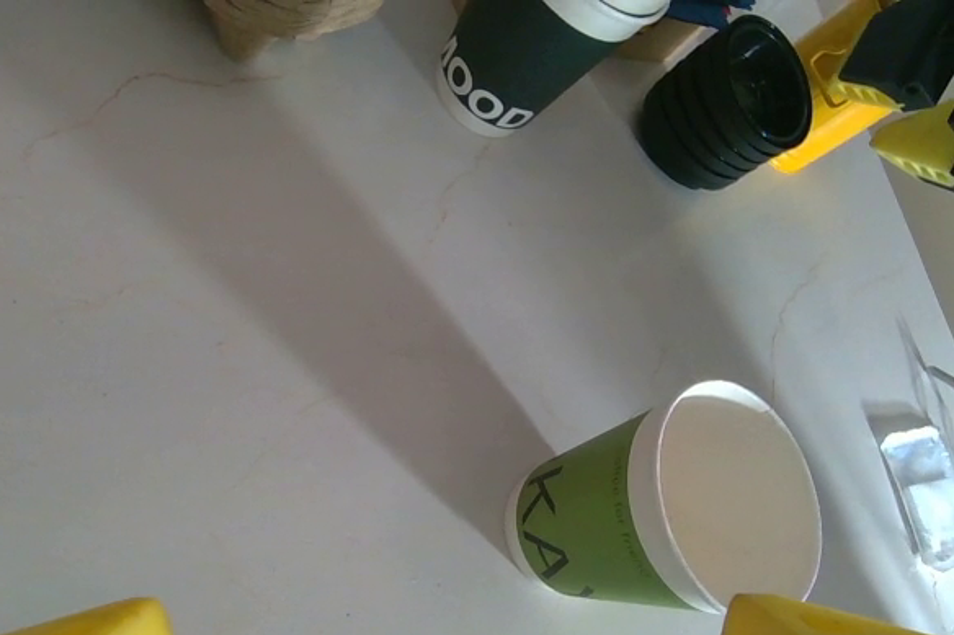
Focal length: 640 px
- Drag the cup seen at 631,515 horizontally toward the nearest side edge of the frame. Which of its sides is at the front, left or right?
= right
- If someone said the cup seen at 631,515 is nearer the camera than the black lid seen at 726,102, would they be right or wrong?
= right
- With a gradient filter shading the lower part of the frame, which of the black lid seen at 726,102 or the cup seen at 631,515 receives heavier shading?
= the cup
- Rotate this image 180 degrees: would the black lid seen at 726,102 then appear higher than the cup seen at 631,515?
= no
